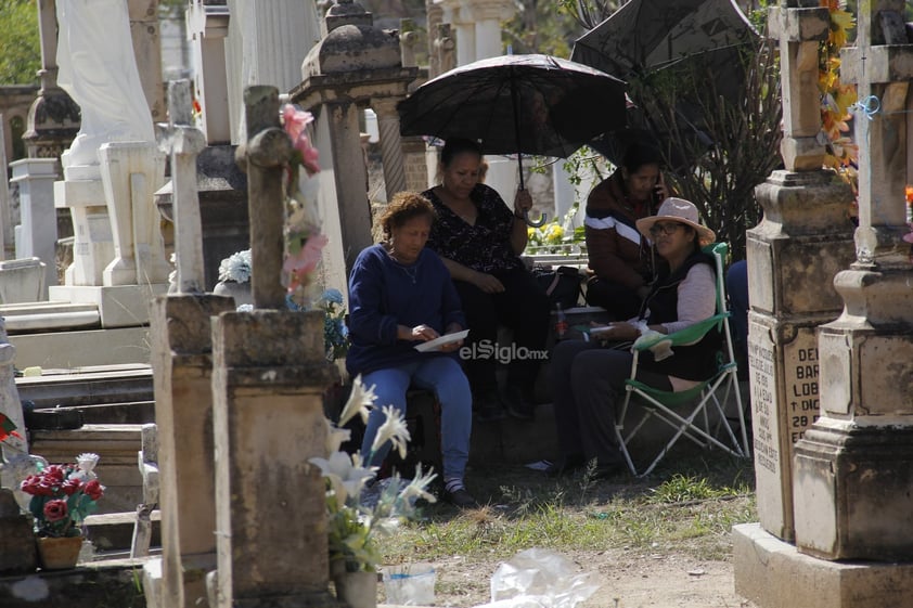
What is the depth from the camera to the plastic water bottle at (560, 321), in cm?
1512.5
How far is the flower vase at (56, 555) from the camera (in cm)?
940.6
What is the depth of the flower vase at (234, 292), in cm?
1393.0
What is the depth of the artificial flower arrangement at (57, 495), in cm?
956.2
